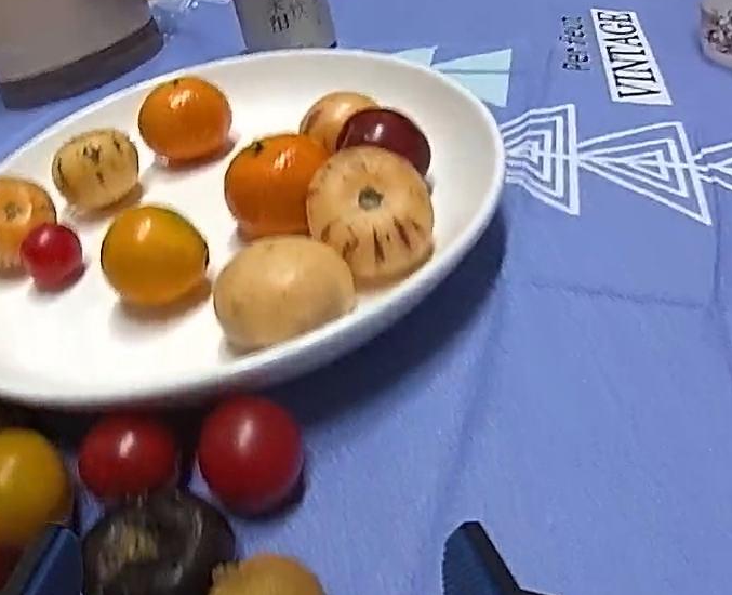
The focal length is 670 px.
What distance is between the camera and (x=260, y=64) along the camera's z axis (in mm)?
363

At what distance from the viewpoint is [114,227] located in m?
0.233

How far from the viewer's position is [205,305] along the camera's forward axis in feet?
0.805

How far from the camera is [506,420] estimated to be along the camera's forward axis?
0.198 metres

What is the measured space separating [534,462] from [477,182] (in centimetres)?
11.2

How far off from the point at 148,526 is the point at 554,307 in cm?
15.5

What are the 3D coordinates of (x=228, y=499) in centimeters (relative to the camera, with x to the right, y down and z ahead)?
(-3.7, 5.5, 17.1)

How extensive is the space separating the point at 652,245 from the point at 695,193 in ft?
0.165

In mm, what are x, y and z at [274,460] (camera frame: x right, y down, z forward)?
(-24, 43, 172)

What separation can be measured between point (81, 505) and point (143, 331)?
7.4cm

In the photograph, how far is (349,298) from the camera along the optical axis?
0.210m

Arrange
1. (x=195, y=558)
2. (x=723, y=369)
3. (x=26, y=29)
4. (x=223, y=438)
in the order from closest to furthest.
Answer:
1. (x=195, y=558)
2. (x=223, y=438)
3. (x=723, y=369)
4. (x=26, y=29)

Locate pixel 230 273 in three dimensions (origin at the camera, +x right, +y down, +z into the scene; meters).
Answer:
(-0.043, -0.008, 0.209)

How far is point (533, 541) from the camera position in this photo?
0.545 ft

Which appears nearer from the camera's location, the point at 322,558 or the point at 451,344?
the point at 322,558

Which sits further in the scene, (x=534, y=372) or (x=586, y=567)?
(x=534, y=372)

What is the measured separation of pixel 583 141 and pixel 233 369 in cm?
22.9

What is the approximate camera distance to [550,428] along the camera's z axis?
0.194 m

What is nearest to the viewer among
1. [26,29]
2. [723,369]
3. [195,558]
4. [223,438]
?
[195,558]

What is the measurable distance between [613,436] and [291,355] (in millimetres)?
99

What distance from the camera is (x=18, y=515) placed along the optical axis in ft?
0.523

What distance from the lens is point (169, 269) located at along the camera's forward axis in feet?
0.757

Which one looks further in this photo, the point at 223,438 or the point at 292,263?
the point at 292,263
